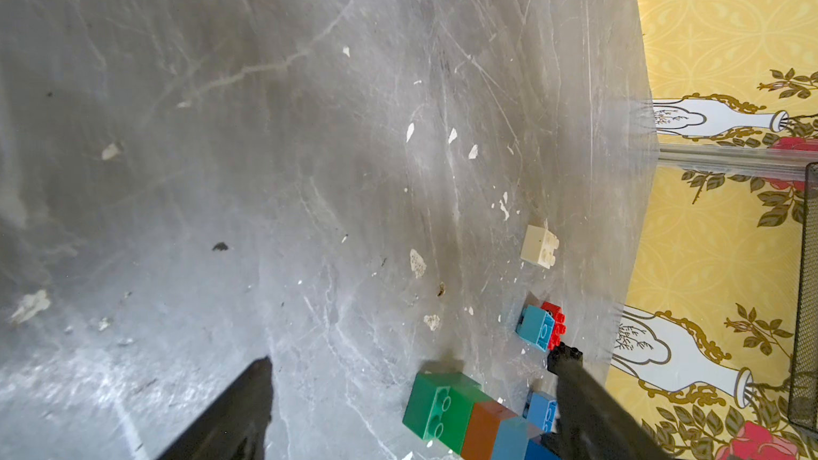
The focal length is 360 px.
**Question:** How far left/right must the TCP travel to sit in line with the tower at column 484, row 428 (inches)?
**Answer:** 1.9 inches right

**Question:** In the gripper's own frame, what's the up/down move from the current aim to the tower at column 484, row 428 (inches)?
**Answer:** 5.9 inches down

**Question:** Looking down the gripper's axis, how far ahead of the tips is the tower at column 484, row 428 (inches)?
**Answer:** 3.0 inches

